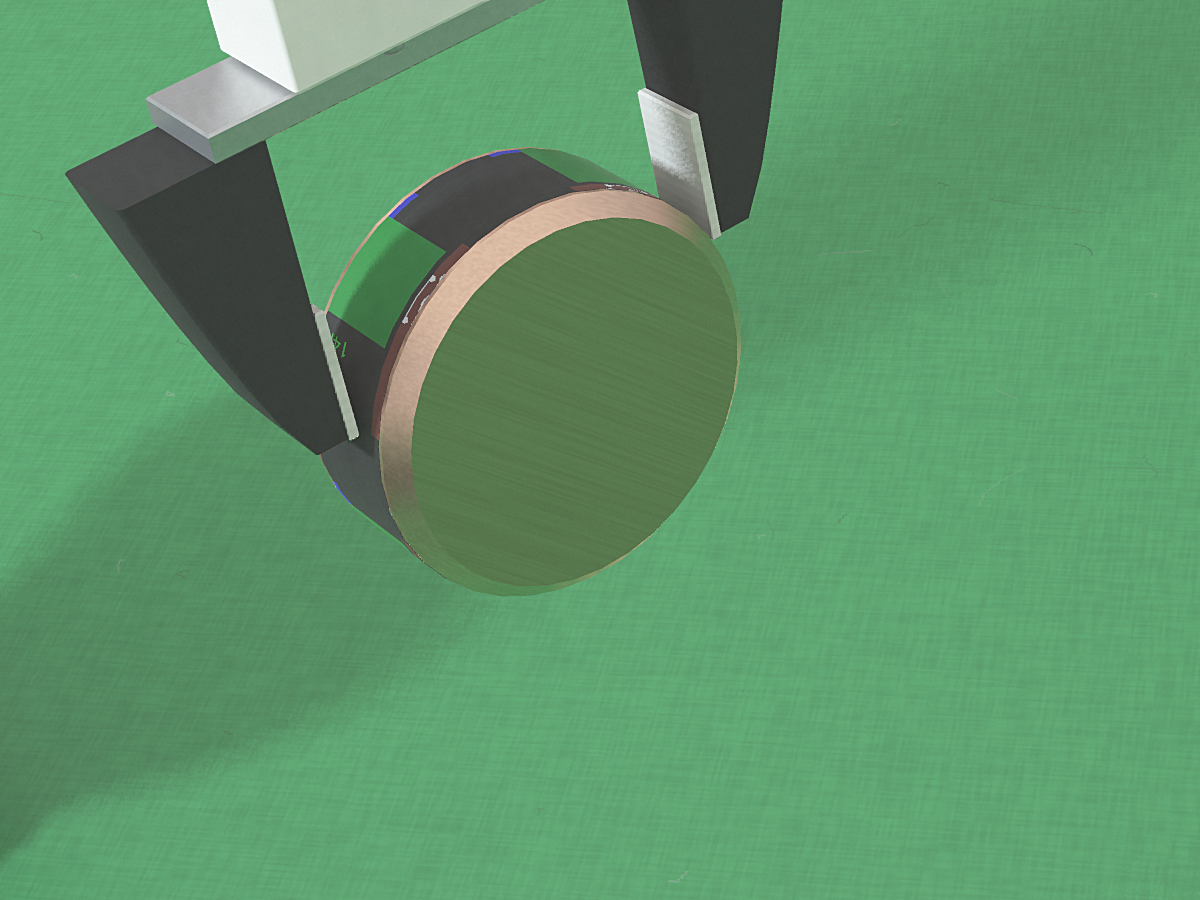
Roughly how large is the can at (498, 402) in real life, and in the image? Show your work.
Actual size ≈ 8.3 cm
Opposite edges: (395, 540), (653, 196)
Size in pixels = √((653 - 395)² + (540 - 196)²) = 430 px
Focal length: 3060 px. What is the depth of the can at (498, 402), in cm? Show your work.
Depth = focal length · actual size / size in pixels = 3060 · 8.3 / 430 = 59.1 cm
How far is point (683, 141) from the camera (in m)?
0.60
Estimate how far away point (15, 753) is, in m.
0.85
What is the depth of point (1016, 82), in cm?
106.6
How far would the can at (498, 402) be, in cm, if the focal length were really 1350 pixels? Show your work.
Depth = focal length · actual size / size in pixels = 1350 · 8.3 / 430 = 26.1 cm
